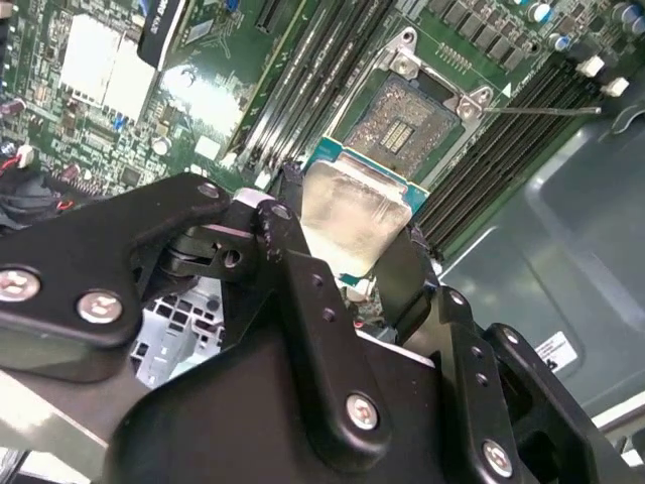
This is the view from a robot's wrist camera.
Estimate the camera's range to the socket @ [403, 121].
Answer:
The socket @ [403, 121] sits about 23.2 cm away.
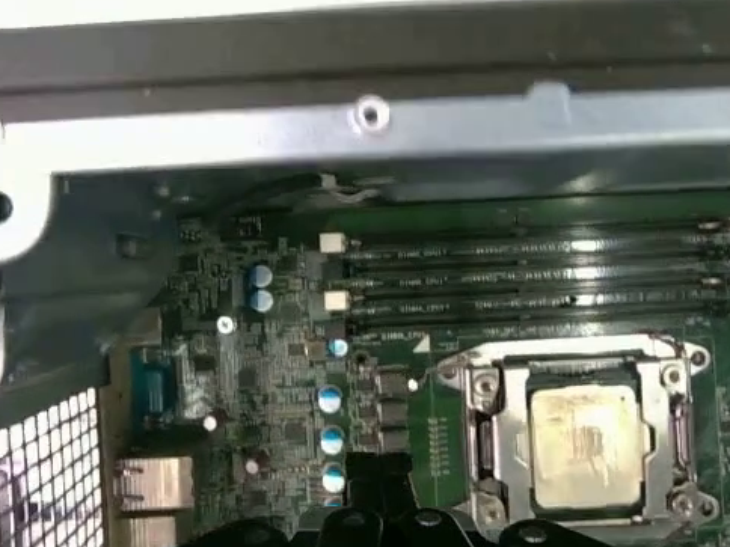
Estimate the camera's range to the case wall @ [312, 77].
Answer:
The case wall @ [312, 77] sits about 7.5 cm away.
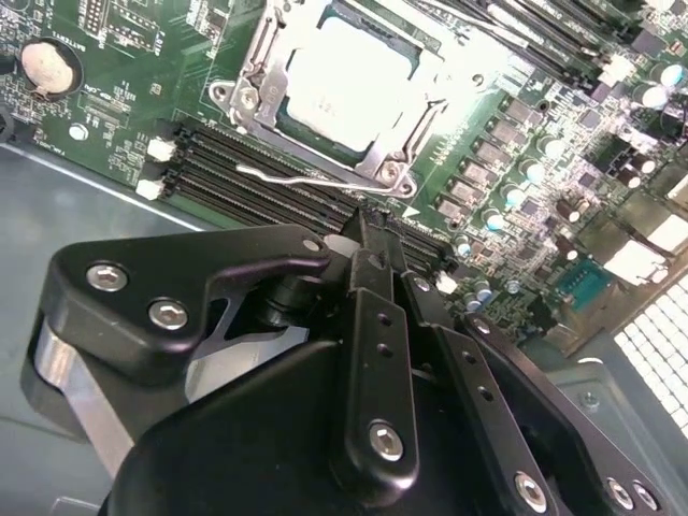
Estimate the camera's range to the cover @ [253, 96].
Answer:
The cover @ [253, 96] sits about 17.7 cm away.
